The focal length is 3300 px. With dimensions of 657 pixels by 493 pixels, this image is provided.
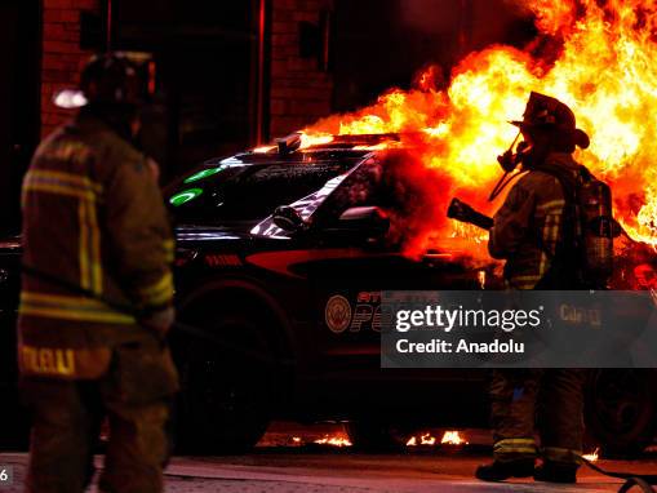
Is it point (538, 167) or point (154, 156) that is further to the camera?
point (538, 167)

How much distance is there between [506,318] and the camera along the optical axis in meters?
17.5

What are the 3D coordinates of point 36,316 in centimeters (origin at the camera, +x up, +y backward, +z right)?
(-22, -1034, -91)

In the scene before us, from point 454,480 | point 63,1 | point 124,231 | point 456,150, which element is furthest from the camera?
point 63,1

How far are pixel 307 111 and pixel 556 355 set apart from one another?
13.0m

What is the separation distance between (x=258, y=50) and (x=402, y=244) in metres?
10.9

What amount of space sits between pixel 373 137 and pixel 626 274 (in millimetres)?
1761

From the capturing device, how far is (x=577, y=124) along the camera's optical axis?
61.6ft

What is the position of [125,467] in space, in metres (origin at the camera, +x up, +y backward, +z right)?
(-0.69, -10.25, -0.63)

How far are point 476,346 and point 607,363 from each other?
1068 millimetres

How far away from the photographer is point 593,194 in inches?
632

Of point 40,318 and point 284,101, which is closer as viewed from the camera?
point 40,318

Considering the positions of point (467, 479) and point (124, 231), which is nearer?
point (124, 231)

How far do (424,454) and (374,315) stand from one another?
1.54 meters

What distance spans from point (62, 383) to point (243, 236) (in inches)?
308

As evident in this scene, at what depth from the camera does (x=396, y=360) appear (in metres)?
18.0

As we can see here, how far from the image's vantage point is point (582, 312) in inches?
651

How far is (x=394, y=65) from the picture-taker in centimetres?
2901

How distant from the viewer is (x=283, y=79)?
2884 centimetres

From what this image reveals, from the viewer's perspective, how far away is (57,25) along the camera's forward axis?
28.4 m

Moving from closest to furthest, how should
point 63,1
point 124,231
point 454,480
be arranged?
point 124,231 < point 454,480 < point 63,1

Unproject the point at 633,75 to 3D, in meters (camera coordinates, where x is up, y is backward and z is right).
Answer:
(0.99, -19.04, 1.75)

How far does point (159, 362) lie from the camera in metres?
10.4
